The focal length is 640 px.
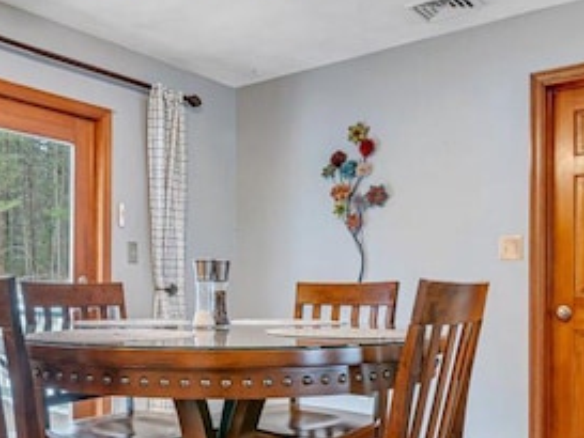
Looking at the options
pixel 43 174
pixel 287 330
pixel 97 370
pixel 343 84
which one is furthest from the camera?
pixel 343 84

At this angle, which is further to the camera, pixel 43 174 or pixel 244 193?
pixel 244 193

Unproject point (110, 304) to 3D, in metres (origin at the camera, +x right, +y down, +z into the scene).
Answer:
(-0.71, 0.33, 2.39)

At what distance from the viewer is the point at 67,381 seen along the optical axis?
4.01 ft

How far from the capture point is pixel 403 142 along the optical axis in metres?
3.66

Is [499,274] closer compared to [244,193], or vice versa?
[499,274]

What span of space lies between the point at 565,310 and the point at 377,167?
1.22m

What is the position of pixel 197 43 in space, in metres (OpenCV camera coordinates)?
(-0.53, -0.95, 3.60)

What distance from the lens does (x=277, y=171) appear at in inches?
162

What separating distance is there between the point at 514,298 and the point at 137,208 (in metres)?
2.03

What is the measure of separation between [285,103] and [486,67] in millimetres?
1225

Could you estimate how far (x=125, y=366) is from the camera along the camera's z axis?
1179mm

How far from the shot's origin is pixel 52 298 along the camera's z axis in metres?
2.17

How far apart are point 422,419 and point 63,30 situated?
2750 millimetres

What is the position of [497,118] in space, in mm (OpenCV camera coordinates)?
(996, -479, 3401)

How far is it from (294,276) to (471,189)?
1169 mm

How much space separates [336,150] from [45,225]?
1.72 metres

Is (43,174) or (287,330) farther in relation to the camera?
(43,174)

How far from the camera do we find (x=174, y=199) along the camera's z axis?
12.0 ft

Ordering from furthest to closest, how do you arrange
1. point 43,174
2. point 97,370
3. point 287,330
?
1. point 43,174
2. point 287,330
3. point 97,370

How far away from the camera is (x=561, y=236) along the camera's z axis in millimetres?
3271

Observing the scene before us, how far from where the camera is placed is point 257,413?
1.65 meters

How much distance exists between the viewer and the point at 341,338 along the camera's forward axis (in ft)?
4.85
